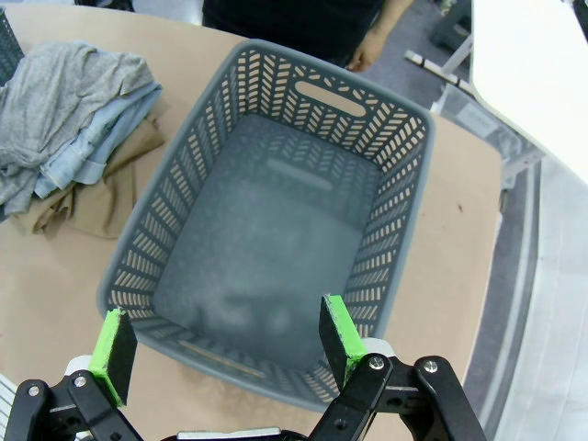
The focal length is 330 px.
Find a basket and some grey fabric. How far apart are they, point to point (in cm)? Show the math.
Basket: at (309, 155), depth ≈ 42.8 cm
Grey fabric: at (62, 82), depth ≈ 28.9 cm
Difference across the image ≈ 29.7 cm
Depth difference = 42.8 − 28.9 = 13.9 cm
Total distance = √(difference across the image² + depth difference²) = √(29.7² + 13.9²) = 32.8 cm
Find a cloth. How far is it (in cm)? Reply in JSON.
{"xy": [80, 160], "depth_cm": 30.4}
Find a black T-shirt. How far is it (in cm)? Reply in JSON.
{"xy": [325, 29], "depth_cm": 52.6}
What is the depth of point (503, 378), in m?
1.230
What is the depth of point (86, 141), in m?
0.308
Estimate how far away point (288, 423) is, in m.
0.343
